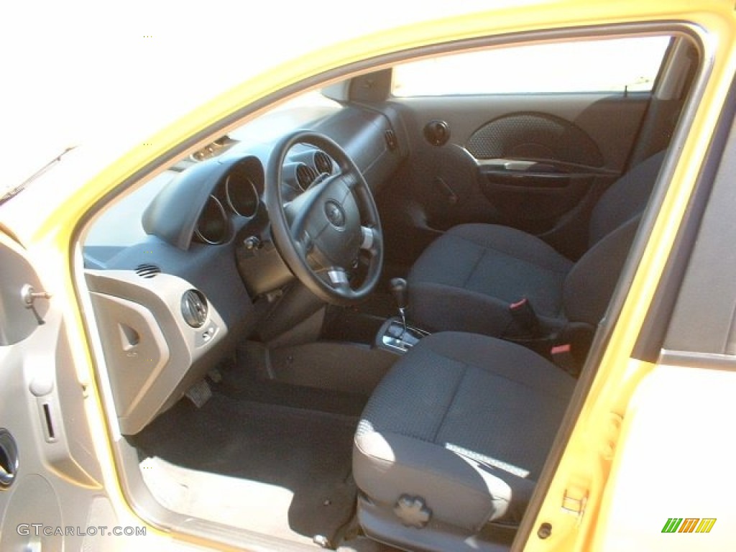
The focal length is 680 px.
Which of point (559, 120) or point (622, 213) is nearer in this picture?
point (622, 213)

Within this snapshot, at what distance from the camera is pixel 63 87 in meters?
3.61

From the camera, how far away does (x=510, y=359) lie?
73.0 inches

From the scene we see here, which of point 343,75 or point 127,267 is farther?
point 127,267

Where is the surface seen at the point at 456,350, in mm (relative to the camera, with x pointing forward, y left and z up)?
(1875, -244, -205)

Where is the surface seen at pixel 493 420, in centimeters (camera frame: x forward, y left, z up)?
(164, -30, -35)

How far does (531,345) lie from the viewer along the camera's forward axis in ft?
7.29

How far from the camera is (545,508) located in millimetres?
1158

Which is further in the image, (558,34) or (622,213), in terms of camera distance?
(622,213)

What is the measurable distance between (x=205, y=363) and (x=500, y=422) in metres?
0.78

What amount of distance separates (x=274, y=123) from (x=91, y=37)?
1.64m

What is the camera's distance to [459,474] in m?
1.45

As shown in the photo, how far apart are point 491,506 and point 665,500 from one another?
46 cm

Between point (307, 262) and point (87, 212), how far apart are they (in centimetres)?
65

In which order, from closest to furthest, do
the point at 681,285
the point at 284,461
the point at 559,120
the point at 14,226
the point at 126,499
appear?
the point at 681,285 < the point at 14,226 < the point at 126,499 < the point at 284,461 < the point at 559,120

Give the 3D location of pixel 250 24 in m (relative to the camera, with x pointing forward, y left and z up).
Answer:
(1.31, 0.23, 0.48)

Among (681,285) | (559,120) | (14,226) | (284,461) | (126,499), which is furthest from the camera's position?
(559,120)

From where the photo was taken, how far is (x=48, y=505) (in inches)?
55.7

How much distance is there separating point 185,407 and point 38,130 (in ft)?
4.01

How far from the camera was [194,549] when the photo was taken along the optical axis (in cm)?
149

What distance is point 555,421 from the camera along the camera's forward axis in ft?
5.47

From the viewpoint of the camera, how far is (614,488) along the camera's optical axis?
1039mm

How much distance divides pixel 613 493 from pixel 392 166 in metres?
2.28
